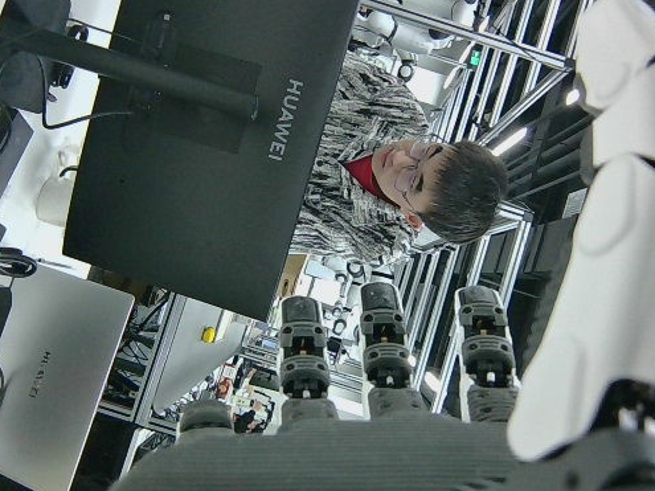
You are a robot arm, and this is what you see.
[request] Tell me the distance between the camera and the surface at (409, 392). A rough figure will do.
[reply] 20 centimeters.
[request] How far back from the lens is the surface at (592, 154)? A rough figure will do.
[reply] 11 centimeters.
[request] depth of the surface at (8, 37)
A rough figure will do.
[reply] 73 centimeters.
